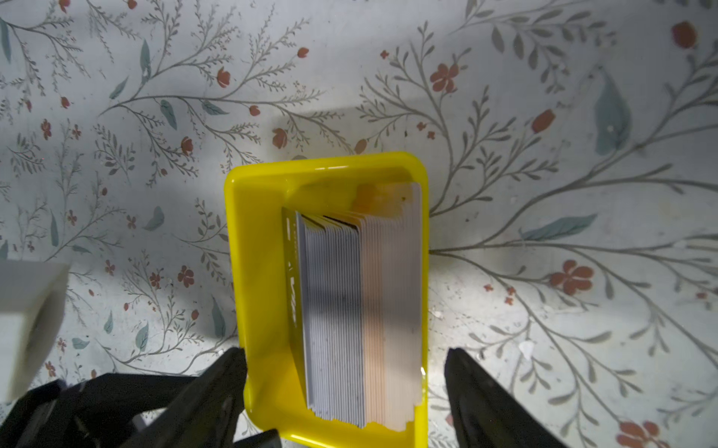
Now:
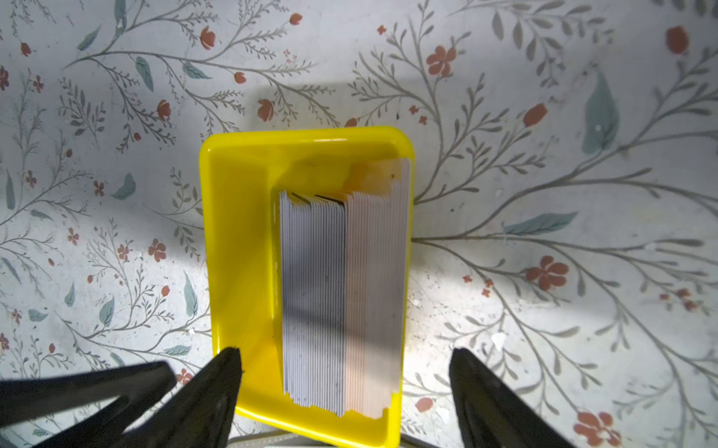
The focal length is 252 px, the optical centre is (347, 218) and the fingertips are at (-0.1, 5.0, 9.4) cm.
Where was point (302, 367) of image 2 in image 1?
[323, 382]
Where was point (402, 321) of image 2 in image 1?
[422, 334]
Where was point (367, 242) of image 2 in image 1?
[382, 260]
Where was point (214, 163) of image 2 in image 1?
[237, 193]
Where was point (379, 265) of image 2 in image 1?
[395, 283]
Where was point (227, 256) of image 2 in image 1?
[251, 278]
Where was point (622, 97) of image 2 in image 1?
[632, 96]
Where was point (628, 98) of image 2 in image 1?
[638, 97]
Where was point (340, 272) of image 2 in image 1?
[356, 291]
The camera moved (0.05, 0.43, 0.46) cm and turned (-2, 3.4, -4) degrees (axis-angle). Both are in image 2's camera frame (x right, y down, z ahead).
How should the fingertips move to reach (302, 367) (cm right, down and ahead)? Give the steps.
Match in image 1: (323, 382)
Lens distortion: small
With the camera's turn undone = (323, 382) rotated by (2, -3.4, 4) degrees = (298, 369)
Parallax in x = 298 - 302 = -4 px, too small to triangulate
Depth by eye ≈ 11.1 cm
Right of the camera ≈ -1.9 cm
Down from the camera ≈ 6.2 cm
Offset = (right, down, depth) - fingertips = (-1.9, 6.2, 11.1) - (-0.1, 5.0, 9.4) = (-1.8, 1.2, 1.7) cm
Is that point where the fingertips would close? maybe
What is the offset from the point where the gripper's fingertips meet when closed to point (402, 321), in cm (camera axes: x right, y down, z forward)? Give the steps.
Match in image 1: (422, 334)
Lens distortion: small
With the camera's turn undone = (422, 334) rotated by (2, -3.4, 4) degrees = (397, 326)
Parallax in x = 397 - 402 = -5 px, too small to triangulate
Depth by eye ≈ 9.6 cm
Right of the camera ≈ 2.1 cm
Down from the camera ≈ 3.7 cm
Offset = (right, down, depth) - fingertips = (2.1, 3.7, 9.6) - (-0.1, 5.0, 9.4) = (2.2, -1.3, 0.2) cm
Is that point where the fingertips would close? maybe
